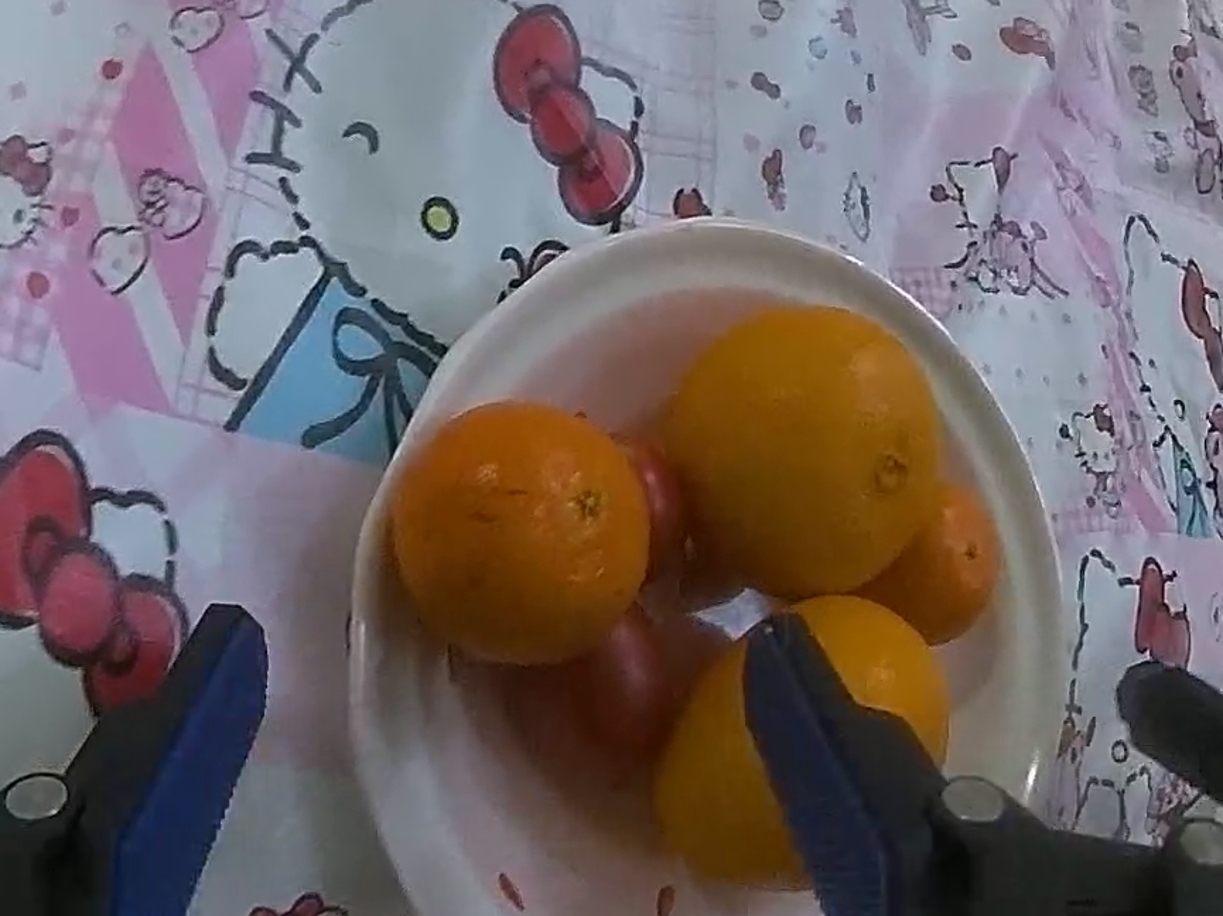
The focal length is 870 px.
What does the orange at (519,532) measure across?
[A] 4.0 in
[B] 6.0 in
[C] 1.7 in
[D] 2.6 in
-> [C] 1.7 in
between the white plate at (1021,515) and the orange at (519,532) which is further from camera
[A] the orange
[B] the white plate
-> [B] the white plate
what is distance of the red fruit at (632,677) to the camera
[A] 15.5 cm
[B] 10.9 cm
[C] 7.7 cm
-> [A] 15.5 cm
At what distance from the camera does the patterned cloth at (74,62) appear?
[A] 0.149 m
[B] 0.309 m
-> [A] 0.149 m
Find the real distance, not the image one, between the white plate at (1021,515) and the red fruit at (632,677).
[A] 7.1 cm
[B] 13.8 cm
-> [B] 13.8 cm
